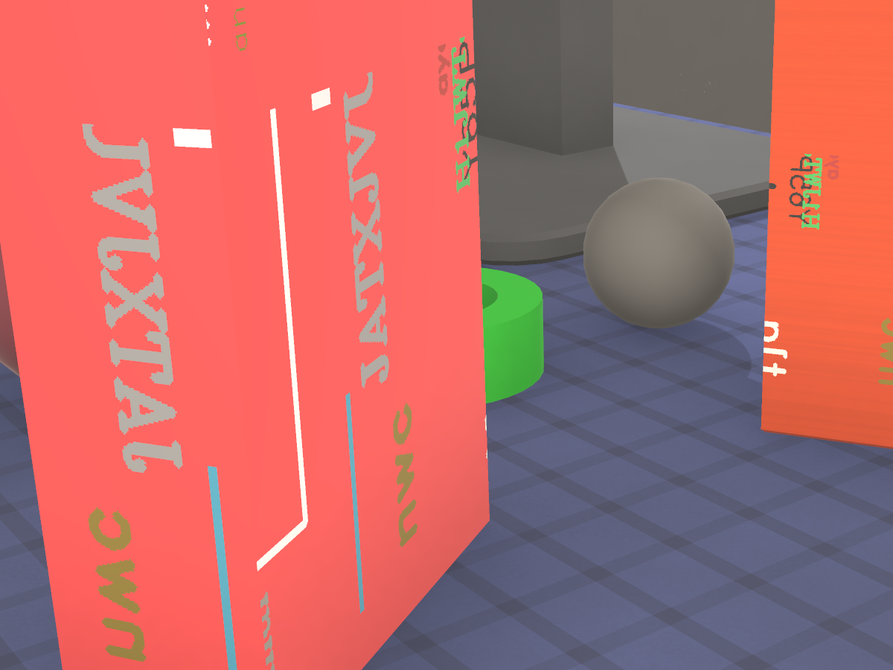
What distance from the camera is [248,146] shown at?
0.19m

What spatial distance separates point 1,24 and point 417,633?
121mm

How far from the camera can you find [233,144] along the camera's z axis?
0.19m

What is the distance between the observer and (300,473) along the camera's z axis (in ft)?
0.70

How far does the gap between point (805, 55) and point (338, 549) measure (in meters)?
0.14

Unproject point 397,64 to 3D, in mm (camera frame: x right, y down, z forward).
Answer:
(-8, -42, 230)

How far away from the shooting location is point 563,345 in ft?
1.26

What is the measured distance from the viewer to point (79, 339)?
0.20 meters

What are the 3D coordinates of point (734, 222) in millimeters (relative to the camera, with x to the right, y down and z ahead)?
(96, -37, 490)

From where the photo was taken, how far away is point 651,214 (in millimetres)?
373

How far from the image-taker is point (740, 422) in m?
0.33

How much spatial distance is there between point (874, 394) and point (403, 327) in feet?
0.40

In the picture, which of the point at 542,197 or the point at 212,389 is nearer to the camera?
the point at 212,389

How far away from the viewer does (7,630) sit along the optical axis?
0.845ft

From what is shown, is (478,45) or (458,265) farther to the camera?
(478,45)

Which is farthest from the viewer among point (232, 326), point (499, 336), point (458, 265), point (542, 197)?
point (542, 197)

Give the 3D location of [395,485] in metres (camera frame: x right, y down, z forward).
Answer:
(-0.008, 0.025, 0.245)

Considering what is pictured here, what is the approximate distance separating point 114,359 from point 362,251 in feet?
0.14

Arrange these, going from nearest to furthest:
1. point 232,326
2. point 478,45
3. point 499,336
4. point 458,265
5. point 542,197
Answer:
point 232,326, point 458,265, point 499,336, point 542,197, point 478,45

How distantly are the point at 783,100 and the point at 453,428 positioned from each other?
99 millimetres

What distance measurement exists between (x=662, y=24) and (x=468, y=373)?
300.1 cm

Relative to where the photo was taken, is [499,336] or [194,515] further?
[499,336]

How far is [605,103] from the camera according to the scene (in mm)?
557
